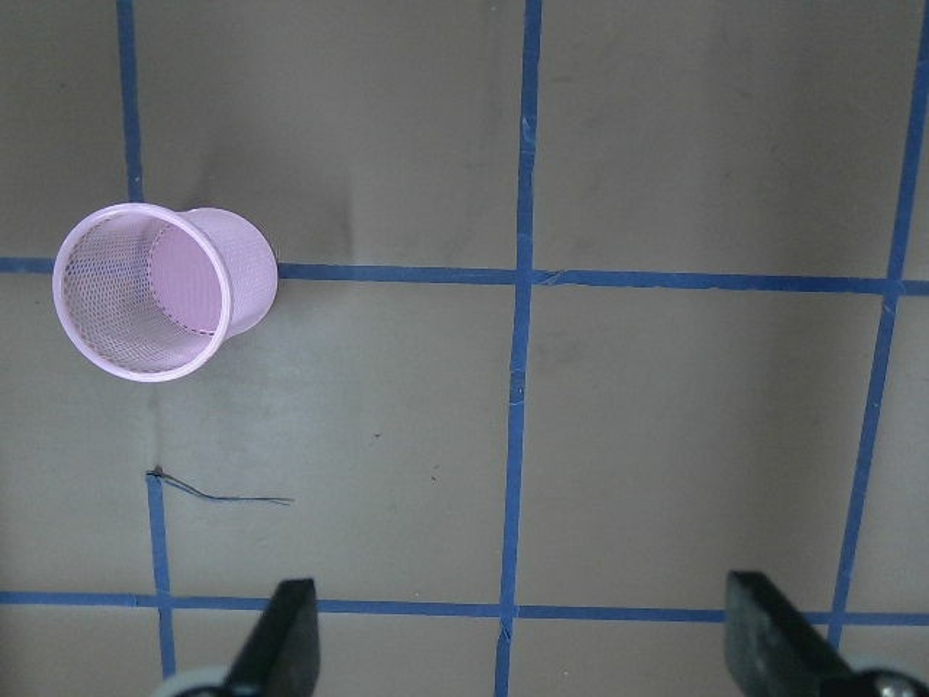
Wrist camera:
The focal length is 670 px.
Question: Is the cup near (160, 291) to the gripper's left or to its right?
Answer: left

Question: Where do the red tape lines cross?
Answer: The tape lines are blue, not red.

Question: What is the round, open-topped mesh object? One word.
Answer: Basket

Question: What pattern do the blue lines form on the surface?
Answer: A grid

